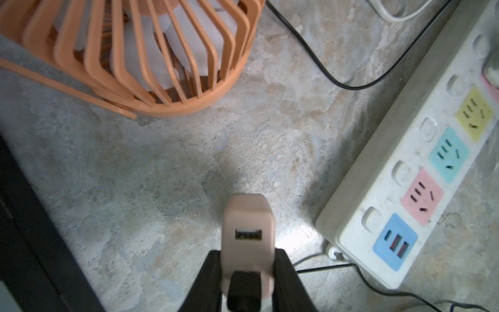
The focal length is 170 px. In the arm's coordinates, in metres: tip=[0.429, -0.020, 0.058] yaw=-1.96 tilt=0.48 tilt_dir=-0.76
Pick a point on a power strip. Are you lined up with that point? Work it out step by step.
Power strip: pixel (359, 189)
Spot straight below the gripper: (247, 256)
Offset right in the image ≈ 0.092 m
Offset up in the image ≈ 0.026 m
Image right, in the arm's axes = (cos(yaw), sin(yaw)) = (cos(-1.96), sin(-1.96)) = (-0.379, -0.925)
Image up, in the arm's axes = (-sin(yaw), cos(yaw)) = (0.925, -0.379)
Move = offset right · image right + offset up · image up = 0.092 · (-0.379, -0.925) + 0.026 · (0.925, -0.379) = (-0.011, -0.095) m
Target = tip + move = (0.429, -0.020) + (-0.011, -0.095) = (0.418, -0.115) m
Distance to move = √((-0.011)² + (-0.095)²) = 0.096 m
Lined up (within 0.02 m)? 0.096 ≥ 0.02, so no
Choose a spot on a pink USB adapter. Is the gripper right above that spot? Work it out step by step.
Pink USB adapter: pixel (248, 223)
Spot straight below the gripper: (247, 256)
Offset right in the image ≈ -0.002 m
Offset up in the image ≈ 0.023 m
Image right, in the arm's axes = (cos(yaw), sin(yaw)) = (cos(-1.96), sin(-1.96)) = (-0.379, -0.925)
Image up, in the arm's axes = (-sin(yaw), cos(yaw)) = (0.925, -0.379)
Move = offset right · image right + offset up · image up = -0.002 · (-0.379, -0.925) + 0.023 · (0.925, -0.379) = (0.022, -0.007) m
Target = tip + move = (0.429, -0.020) + (0.022, -0.007) = (0.451, -0.027) m
Distance to move = √(0.022² + (-0.007)²) = 0.023 m
Lined up (within 0.02 m)? 0.023 ≥ 0.02, so no
